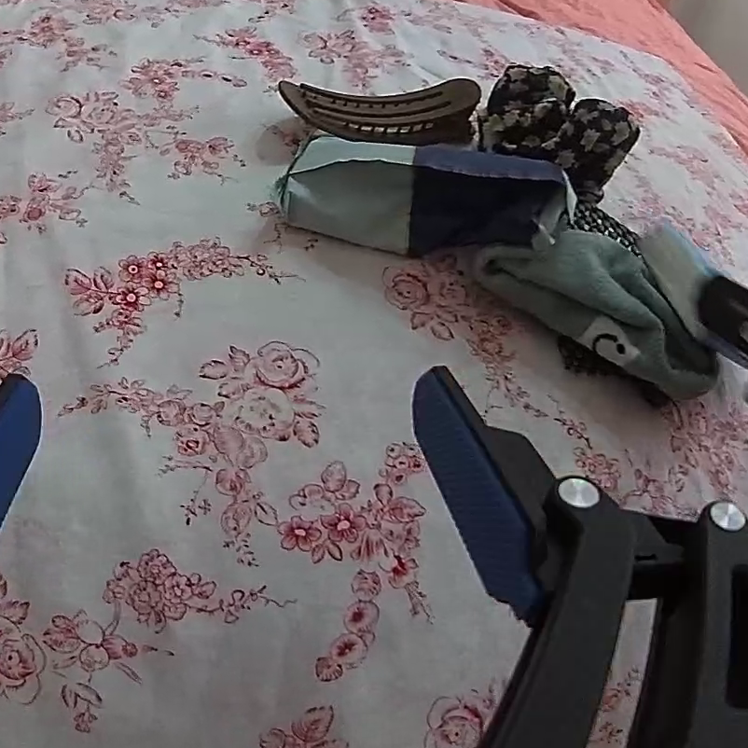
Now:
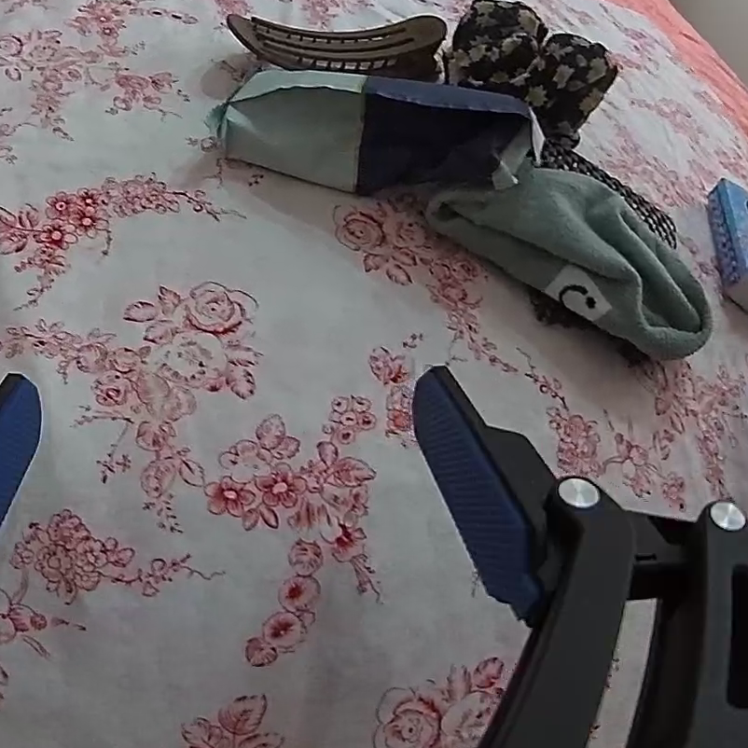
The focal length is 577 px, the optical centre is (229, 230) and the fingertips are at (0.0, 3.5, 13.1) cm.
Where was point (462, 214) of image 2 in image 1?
[506, 270]
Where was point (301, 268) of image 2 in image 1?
[355, 326]
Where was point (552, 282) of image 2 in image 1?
[586, 331]
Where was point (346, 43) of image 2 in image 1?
[387, 107]
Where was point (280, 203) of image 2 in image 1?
[334, 266]
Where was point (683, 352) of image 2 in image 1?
[698, 392]
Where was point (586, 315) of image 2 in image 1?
[615, 361]
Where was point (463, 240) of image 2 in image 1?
[506, 294]
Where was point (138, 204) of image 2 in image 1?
[205, 268]
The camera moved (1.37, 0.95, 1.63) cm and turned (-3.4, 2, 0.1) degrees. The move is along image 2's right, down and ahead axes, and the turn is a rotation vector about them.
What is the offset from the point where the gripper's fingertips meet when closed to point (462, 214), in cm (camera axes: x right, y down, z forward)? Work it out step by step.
Same point in image 1: (506, 270)
Lens distortion: too large to triangulate
Depth ~ 17.5 cm
Right of the camera ~ 7.5 cm
Down from the camera ~ -0.5 cm
From the fingertips = (right, down, depth) - fingertips = (7.5, -0.5, 17.5) - (0.0, 3.5, 13.1) = (7.5, -4.0, 4.4) cm
Would closing now pinch that exact spot? no
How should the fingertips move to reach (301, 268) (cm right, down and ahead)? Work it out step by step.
Same point in image 1: (355, 326)
Lens distortion: too large to triangulate
Depth ~ 17.1 cm
Right of the camera = (x - centre x) * depth / focal length = (301 - 229) * 17.1 / 577 = 2.1 cm
Down from the camera = (y - centre y) * depth / focal length = (268 - 230) * 17.1 / 577 = 1.1 cm
From the fingertips = (right, down, depth) - fingertips = (2.1, 1.1, 17.1) - (0.0, 3.5, 13.1) = (2.1, -2.4, 4.0) cm
Would closing now pinch that exact spot? no
